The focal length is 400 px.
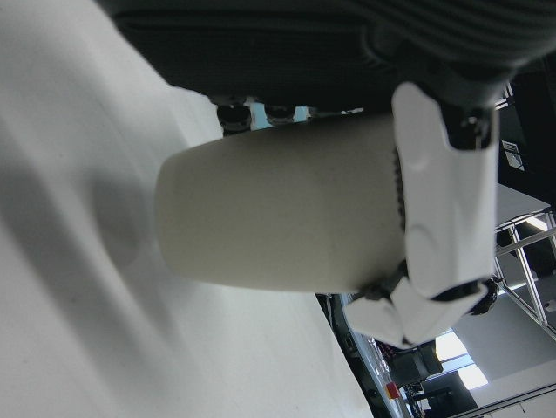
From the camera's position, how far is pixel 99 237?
0.156m

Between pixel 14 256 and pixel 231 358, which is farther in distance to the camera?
pixel 231 358

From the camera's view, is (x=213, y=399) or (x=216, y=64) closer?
(x=216, y=64)

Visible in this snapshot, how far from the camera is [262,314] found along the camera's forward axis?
0.304 m

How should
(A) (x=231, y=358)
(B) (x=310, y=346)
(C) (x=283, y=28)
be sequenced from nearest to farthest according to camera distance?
(C) (x=283, y=28)
(A) (x=231, y=358)
(B) (x=310, y=346)

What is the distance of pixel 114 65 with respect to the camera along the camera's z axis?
23.5 cm

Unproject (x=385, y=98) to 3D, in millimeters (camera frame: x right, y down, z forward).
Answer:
(25, -26, 94)

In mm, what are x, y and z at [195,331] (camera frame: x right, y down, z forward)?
(-40, 60, 197)

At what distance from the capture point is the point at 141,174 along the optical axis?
0.691ft

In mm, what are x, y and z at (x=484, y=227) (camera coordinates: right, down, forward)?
(40, 4, 77)

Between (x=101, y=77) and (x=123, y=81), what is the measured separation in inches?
0.99

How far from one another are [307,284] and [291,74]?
0.207 feet

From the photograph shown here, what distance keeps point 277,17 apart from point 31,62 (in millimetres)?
135

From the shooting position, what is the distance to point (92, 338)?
13.1 cm

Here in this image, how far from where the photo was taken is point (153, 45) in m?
0.079

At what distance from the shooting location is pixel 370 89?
0.089m

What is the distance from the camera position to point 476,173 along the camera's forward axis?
0.239 ft

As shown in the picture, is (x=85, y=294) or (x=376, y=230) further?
(x=85, y=294)

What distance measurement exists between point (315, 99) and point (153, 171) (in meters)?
0.152

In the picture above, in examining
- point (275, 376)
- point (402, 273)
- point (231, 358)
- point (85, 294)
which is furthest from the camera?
point (275, 376)

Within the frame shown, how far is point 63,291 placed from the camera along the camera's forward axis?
0.128m

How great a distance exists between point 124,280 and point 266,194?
3.04 inches

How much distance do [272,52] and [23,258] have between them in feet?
0.311
